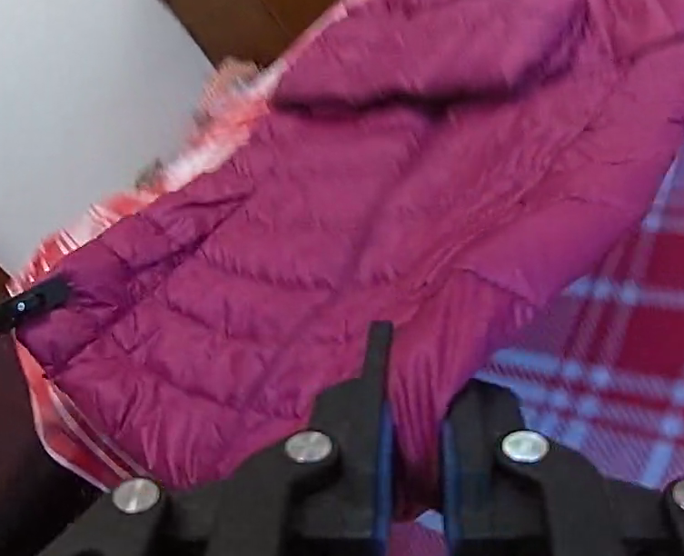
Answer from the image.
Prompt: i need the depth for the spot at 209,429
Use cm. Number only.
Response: 26.4

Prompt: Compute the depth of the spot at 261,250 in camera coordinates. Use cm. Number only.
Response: 37.4

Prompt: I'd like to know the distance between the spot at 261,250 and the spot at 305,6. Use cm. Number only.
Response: 169.5

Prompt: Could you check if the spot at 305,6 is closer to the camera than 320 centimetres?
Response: Yes.

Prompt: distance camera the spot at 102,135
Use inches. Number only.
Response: 75.1

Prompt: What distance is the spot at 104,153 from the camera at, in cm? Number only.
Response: 192.7

